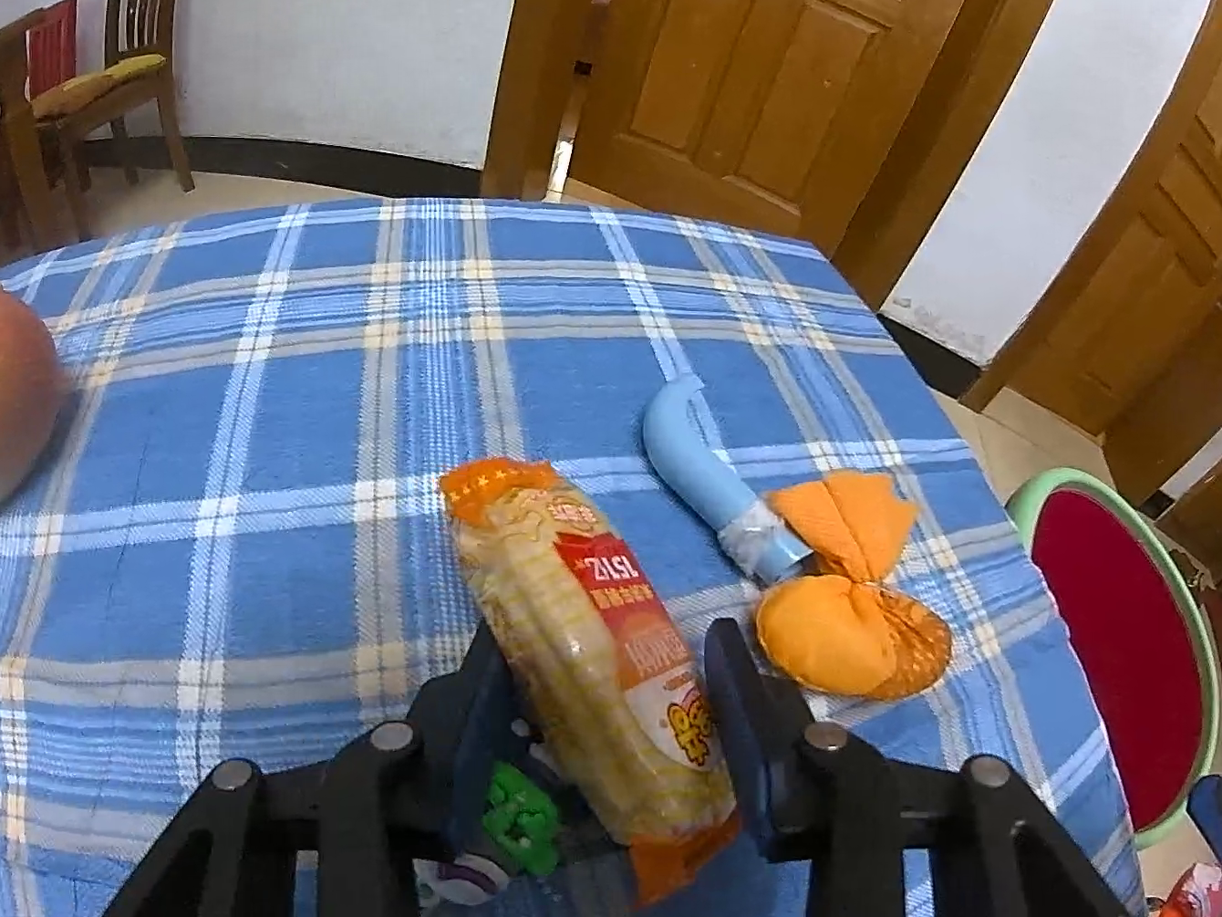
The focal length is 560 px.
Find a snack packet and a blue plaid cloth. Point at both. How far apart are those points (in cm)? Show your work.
Snack packet: at (590, 642), depth ≈ 9.6 cm
Blue plaid cloth: at (221, 568), depth ≈ 11.5 cm
Difference across the image ≈ 9.5 cm
Depth difference = 11.5 − 9.6 = 1.9 cm
Straight-line distance = √(difference across the image² + depth difference²) = √(9.5² + 1.9²) = 9.7 cm
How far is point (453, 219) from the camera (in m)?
0.223
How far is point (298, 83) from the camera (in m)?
0.955
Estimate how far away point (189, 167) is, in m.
1.136
